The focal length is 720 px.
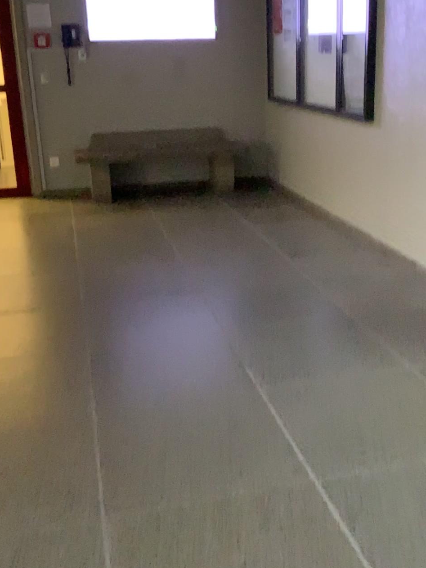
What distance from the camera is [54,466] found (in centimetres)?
255

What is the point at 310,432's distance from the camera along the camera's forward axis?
266cm

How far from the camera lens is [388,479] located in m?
2.35

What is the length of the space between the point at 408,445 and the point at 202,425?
763 mm

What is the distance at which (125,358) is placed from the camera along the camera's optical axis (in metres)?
3.38

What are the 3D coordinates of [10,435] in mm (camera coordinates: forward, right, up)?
(2758, -759, -567)

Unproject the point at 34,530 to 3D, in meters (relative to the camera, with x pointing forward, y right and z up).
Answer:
(2.22, -0.54, -0.74)

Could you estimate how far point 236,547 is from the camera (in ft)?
6.88

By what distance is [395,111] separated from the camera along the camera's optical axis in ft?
14.7

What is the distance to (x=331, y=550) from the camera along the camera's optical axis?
6.75ft

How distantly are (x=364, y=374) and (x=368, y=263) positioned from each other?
64.4 inches

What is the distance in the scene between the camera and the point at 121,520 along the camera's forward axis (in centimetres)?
224

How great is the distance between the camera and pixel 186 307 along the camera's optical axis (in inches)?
156

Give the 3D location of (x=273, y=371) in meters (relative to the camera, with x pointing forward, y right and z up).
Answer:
(3.17, 0.27, -0.38)
